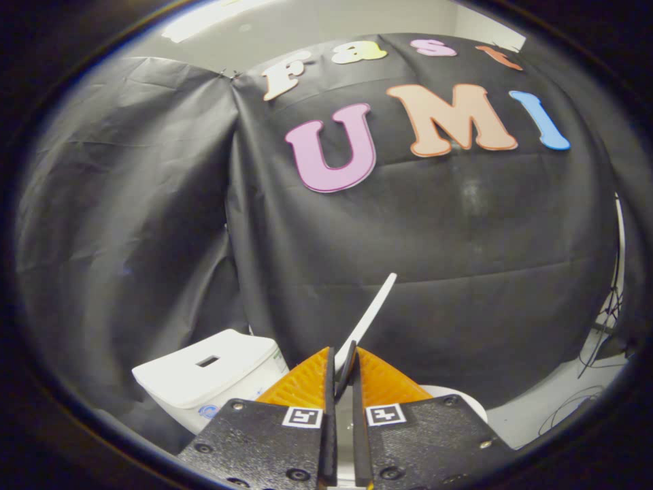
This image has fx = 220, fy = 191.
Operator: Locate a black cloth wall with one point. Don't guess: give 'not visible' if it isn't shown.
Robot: (449, 273)
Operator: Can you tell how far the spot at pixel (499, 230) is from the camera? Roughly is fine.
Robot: Maybe 41 cm.
